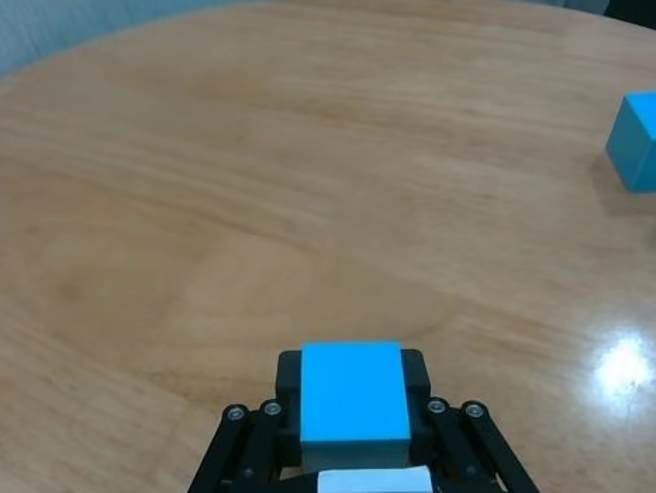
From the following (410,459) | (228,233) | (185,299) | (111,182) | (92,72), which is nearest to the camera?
(410,459)

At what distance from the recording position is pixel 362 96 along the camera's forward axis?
0.299 m

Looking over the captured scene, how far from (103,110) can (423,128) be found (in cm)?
18.6

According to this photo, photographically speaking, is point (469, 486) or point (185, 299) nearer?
point (469, 486)

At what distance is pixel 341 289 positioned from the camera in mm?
221

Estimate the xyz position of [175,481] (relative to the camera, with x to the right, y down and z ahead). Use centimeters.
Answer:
(-4.9, 7.5, 18.0)

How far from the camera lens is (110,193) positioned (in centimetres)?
27.1

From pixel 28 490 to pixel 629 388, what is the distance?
0.200 metres

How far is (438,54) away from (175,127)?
6.17 inches

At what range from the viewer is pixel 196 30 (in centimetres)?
36.7

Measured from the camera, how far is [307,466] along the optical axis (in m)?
0.151

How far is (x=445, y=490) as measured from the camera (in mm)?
107

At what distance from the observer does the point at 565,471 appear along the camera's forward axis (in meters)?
0.171

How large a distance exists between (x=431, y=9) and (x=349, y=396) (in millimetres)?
283

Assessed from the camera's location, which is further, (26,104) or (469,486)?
(26,104)

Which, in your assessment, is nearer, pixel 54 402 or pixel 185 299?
pixel 54 402

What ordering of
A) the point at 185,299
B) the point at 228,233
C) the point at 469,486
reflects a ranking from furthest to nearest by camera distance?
the point at 228,233, the point at 185,299, the point at 469,486

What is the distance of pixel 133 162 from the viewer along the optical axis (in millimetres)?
284

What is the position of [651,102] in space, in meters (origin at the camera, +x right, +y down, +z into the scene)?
(0.134, -0.060, 0.228)

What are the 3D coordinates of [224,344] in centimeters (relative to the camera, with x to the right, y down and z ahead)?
(-3.9, 3.7, 21.0)

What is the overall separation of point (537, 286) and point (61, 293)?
19.5 cm

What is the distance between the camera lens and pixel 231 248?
24.0 cm

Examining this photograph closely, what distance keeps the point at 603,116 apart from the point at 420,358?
17.6 centimetres
